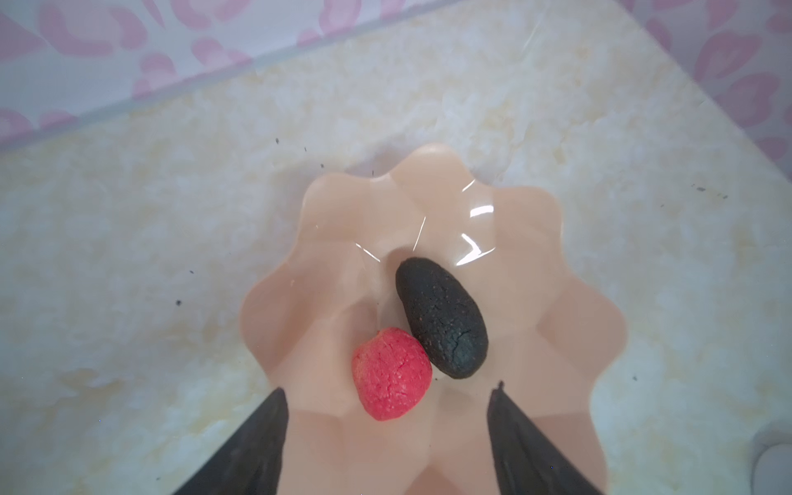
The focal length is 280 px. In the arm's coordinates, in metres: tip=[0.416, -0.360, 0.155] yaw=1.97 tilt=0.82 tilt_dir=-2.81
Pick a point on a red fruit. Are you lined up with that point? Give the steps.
Red fruit: at (390, 374)
Where the gripper would land if lowered straight down: (373, 383)
Offset right in the picture ≈ 0.010 m
Offset up in the picture ≈ 0.004 m
Picture right, in the arm's axes = (cos(yaw), sin(yaw)) = (cos(1.97), sin(1.97)) = (-0.389, 0.921)
Picture up, in the arm's axes = (-sin(yaw), cos(yaw)) = (-0.921, -0.389)
Move = offset right × picture right + offset up × picture up = 0.010 × (-0.389, 0.921) + 0.004 × (-0.921, -0.389) = (-0.008, 0.008) m
Goal = tip + move = (0.416, -0.360) + (-0.008, 0.008) = (0.408, -0.352) m
Distance to move = √((-0.008)² + 0.008²) = 0.011 m
Lined up (within 0.02 m)? 0.011 < 0.02, so yes
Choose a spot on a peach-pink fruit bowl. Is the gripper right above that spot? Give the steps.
Peach-pink fruit bowl: at (514, 240)
Where the gripper would land if lowered straight down: (373, 383)
Offset right in the picture ≈ 0.118 m
Offset up in the picture ≈ 0.100 m
Picture right, in the arm's axes = (cos(yaw), sin(yaw)) = (cos(1.97), sin(1.97)) = (-0.389, 0.921)
Picture up, in the arm's axes = (-sin(yaw), cos(yaw)) = (-0.921, -0.389)
Move = offset right × picture right + offset up × picture up = 0.118 × (-0.389, 0.921) + 0.100 × (-0.921, -0.389) = (-0.138, 0.070) m
Goal = tip + move = (0.416, -0.360) + (-0.138, 0.070) = (0.278, -0.290) m
Distance to move = √((-0.138)² + 0.070²) = 0.155 m
Lined up (within 0.02 m)? 0.155 ≥ 0.02, so no
